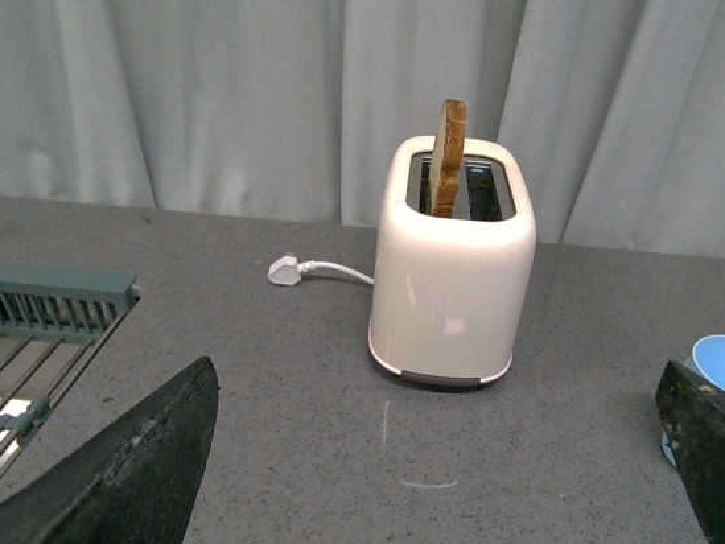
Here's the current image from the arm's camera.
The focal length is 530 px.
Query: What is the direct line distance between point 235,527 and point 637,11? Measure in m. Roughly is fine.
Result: approx. 0.63 m
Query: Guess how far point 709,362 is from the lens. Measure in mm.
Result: approx. 425 mm
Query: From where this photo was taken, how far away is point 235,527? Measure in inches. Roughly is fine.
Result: approx. 14 in
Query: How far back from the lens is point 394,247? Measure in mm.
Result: approx. 417 mm
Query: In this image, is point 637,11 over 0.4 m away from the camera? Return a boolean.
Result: true
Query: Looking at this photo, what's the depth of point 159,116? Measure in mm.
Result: approx. 697 mm
